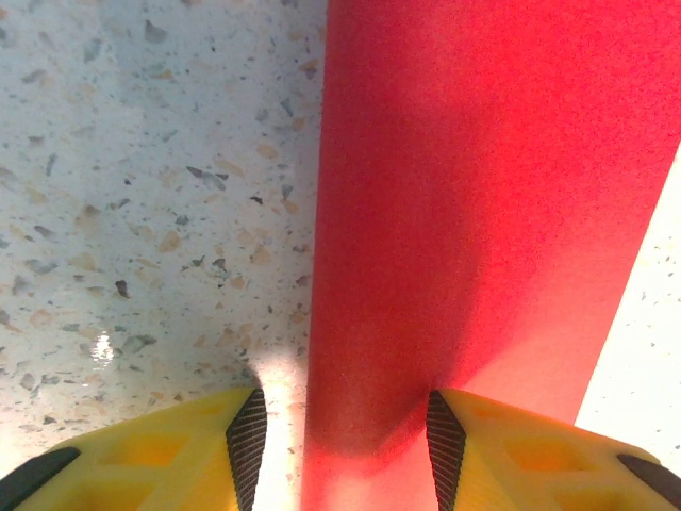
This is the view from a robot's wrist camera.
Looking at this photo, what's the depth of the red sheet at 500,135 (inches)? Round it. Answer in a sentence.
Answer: The z-distance from the camera to the red sheet at 500,135 is 3in.
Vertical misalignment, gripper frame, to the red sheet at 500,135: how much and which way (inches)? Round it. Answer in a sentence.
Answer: Looking through the wrist camera, the vertical separation between the gripper's forward line and the red sheet at 500,135 is 2in up.
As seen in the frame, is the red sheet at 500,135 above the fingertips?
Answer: Yes.
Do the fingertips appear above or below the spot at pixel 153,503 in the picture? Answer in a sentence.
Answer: In the picture, the fingertips are above the spot at pixel 153,503.
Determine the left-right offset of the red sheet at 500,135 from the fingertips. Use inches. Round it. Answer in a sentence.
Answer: The lateral shift required before the jaws line up with the red sheet at 500,135 is 1in right.
